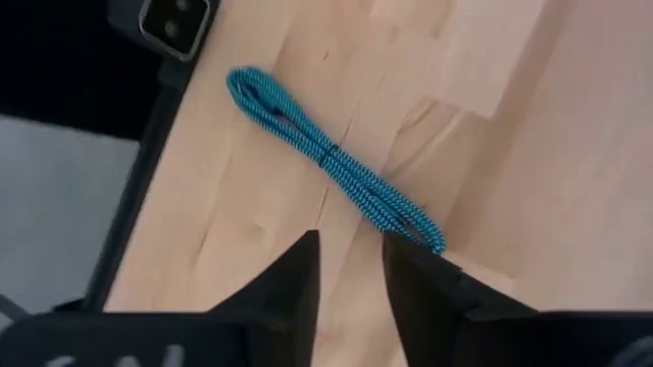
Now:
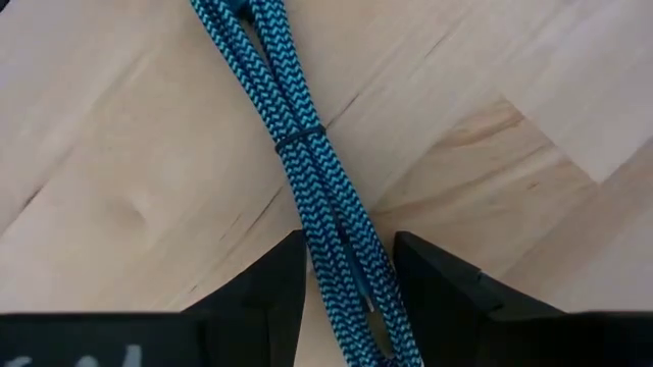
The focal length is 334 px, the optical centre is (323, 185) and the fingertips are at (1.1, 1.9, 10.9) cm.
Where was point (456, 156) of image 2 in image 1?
[411, 133]
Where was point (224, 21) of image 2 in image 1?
[270, 120]
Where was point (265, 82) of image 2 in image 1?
[300, 137]
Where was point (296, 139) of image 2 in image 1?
[326, 156]
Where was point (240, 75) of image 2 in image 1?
[288, 140]
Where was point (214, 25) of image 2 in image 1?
[267, 123]
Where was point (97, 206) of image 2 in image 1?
[237, 231]
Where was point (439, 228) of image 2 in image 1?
[416, 176]
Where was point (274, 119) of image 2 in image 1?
[312, 152]
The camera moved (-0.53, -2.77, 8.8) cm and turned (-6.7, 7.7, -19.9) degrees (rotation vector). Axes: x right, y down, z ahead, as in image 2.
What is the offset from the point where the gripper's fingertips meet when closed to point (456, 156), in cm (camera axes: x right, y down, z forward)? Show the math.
Same point in image 1: (411, 133)
Lens distortion: small
Corrected for the turn = (411, 133) rotated by (6.7, -7.7, 19.9) degrees = (385, 120)
Shift in x = 385 - 456 = -71 px
Pixels from centre = 385 - 323 = 62 px
Depth = (focal length * move right - pixels from centre * move ahead) / shift = (334 * (-0.53) - 62 * 8.8) / (-71) = (-177.02 - 545.6) / (-71) = -722.62 / (-71) = 10.2 cm
Right of the camera = (x - centre x) * depth / focal length = (456 - 323) * 10.2 / 334 = 4.1 cm
Down from the camera = (y - centre y) * depth / focal length = (156 - 185) * 10.2 / 334 = -0.9 cm
From the fingertips = (right, down, depth) - fingertips = (4.1, -0.9, 10.2) - (1.1, 1.9, 10.9) = (3.0, -2.8, -0.7) cm
Between the fingers? no
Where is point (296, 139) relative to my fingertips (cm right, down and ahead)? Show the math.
Same point in image 1: (326, 156)
Lens distortion: small
Corrected for the turn = (326, 156) rotated by (6.7, -7.7, 19.9) degrees = (298, 112)
Shift in y = 112 - 139 = -27 px
Pixels from centre = 112 - 185 = -73 px
Depth = (focal length * move down - pixels from centre * move ahead) / shift = (334 * (-2.77) - (-73) * 8.8) / (-27) = (-925.18 - (-642.4)) / (-27) = -282.78 / (-27) = 10.5 cm
Right of the camera = (x - centre x) * depth / focal length = (296 - 323) * 10.5 / 334 = -0.8 cm
Down from the camera = (y - centre y) * depth / focal length = (139 - 185) * 10.5 / 334 = -1.4 cm
From the fingertips = (right, down, depth) - fingertips = (-0.8, -1.4, 10.5) - (1.1, 1.9, 10.9) = (-1.9, -3.3, -0.4) cm
Between the fingers? no
